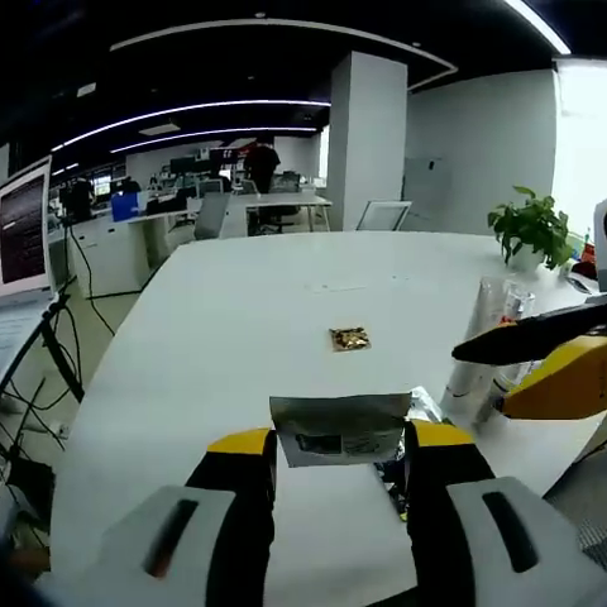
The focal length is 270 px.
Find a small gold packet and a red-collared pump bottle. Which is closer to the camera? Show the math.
Small gold packet: pixel (350, 338), depth ≈ 46.4 cm
Red-collared pump bottle: pixel (515, 301), depth ≈ 26.3 cm
Depths: 26.3 < 46.4
Closer to the camera: red-collared pump bottle
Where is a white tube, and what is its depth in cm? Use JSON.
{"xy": [469, 383], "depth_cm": 28.8}
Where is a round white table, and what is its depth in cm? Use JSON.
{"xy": [215, 316], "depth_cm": 50.8}
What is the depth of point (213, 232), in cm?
185.1
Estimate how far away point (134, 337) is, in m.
0.420
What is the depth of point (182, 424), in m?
0.274
